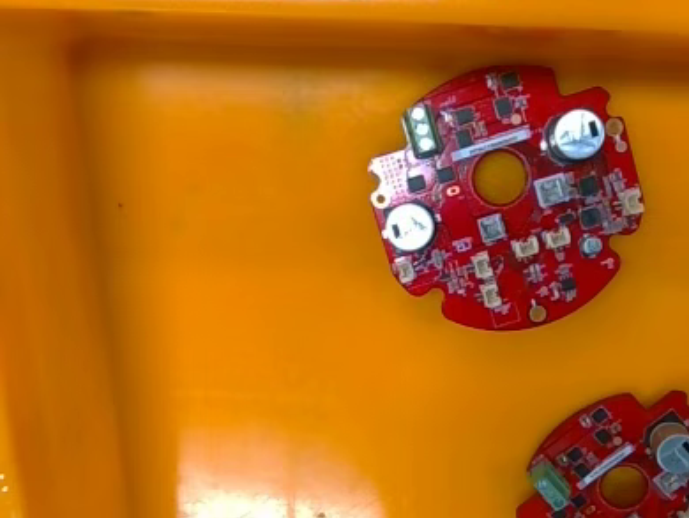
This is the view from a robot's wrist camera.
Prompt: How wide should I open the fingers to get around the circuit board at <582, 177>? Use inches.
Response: Roughly 3.6 inches.

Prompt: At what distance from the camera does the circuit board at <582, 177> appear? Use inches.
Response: Roughly 9.4 inches.

